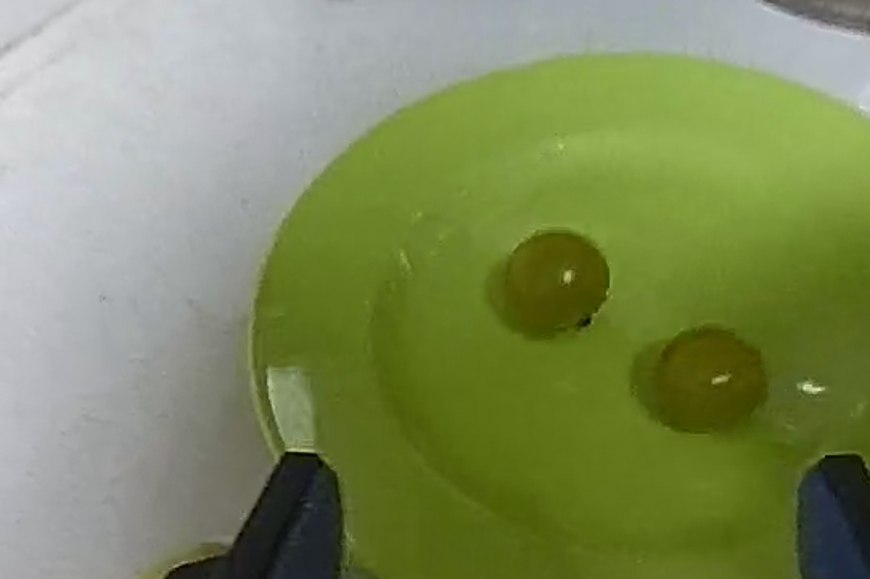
[request] If the green plate at x=513, y=491 and the green fruit at x=558, y=272 were each packed in a box cut exactly to size, which box would the green plate at x=513, y=491 go into, the smaller box or the bigger box?
[reply] the bigger box
[request] Claim one: the green fruit at x=558, y=272 is bigger than the green plate at x=513, y=491. Claim two: the green plate at x=513, y=491 is bigger than the green fruit at x=558, y=272. Which claim is false, claim two or claim one?
[reply] claim one
